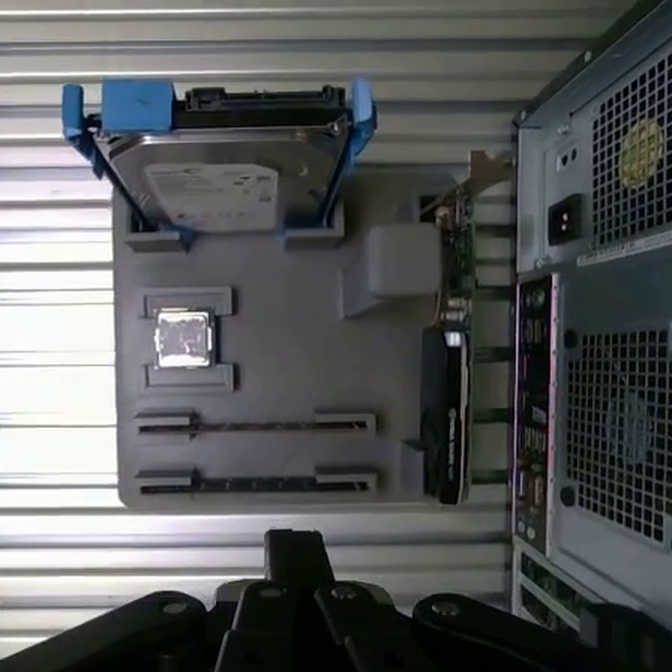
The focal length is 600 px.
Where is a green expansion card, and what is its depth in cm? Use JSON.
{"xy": [450, 377], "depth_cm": 29.7}
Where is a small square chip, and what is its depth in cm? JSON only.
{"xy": [185, 338], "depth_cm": 35.9}
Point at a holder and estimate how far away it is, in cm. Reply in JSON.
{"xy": [267, 345], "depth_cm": 37.0}
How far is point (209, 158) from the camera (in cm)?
24.4
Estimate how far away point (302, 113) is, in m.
0.223
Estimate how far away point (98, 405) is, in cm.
37.9
